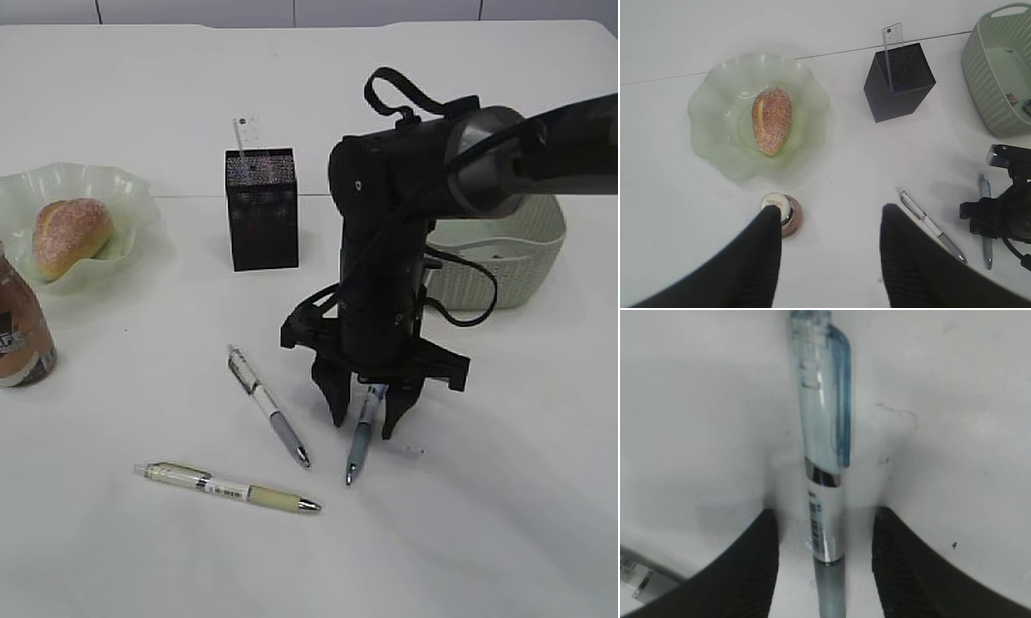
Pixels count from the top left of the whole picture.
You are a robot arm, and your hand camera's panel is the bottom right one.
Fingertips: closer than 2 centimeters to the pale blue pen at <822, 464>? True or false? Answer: false
